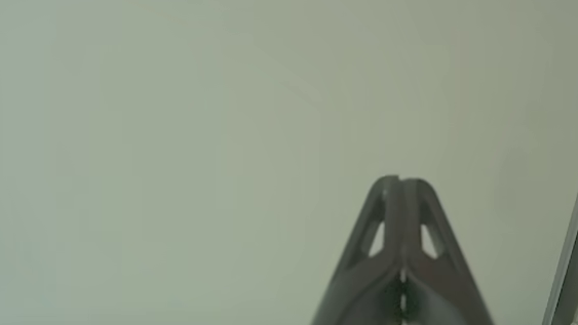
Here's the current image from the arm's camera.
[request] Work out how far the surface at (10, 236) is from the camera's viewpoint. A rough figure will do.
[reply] About 95 cm
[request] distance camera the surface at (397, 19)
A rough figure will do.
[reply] About 70 cm
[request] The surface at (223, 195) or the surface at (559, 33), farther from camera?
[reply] The surface at (223, 195)
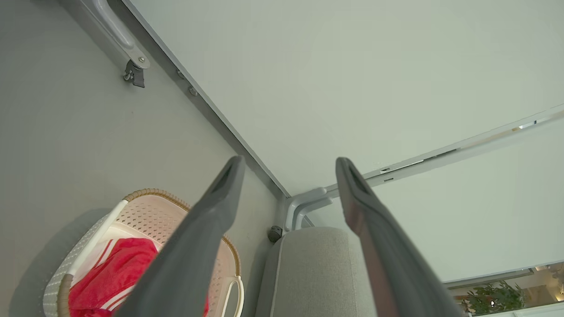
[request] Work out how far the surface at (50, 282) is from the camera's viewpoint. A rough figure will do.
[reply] About 32 cm
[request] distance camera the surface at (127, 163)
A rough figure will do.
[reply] About 53 cm
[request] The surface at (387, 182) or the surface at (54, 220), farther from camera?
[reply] The surface at (387, 182)
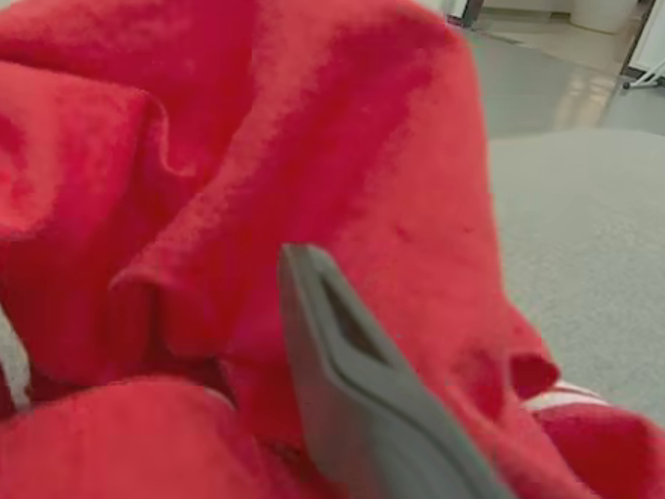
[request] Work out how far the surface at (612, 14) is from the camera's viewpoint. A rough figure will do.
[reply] About 425 cm
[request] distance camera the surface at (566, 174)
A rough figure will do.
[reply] About 65 cm
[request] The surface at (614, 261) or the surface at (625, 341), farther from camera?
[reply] The surface at (614, 261)
